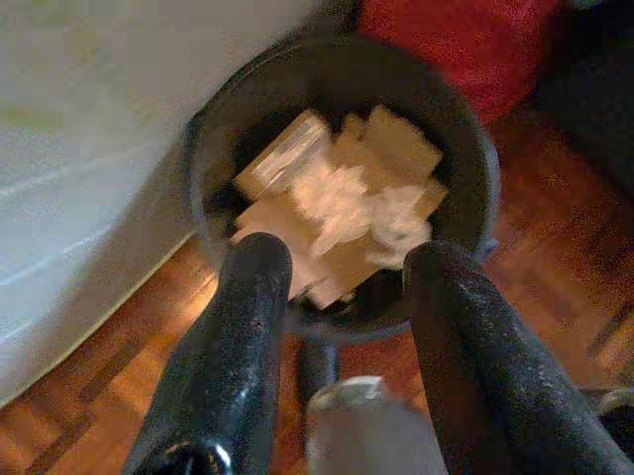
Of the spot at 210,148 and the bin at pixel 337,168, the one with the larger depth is the bin at pixel 337,168.
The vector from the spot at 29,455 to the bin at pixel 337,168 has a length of 635 mm.
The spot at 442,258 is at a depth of 88 mm.
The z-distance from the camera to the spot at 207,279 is 636 mm.
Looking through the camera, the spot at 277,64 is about 384 mm away.
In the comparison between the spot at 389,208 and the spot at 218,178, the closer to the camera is the spot at 218,178.
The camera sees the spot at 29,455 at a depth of 616 mm.
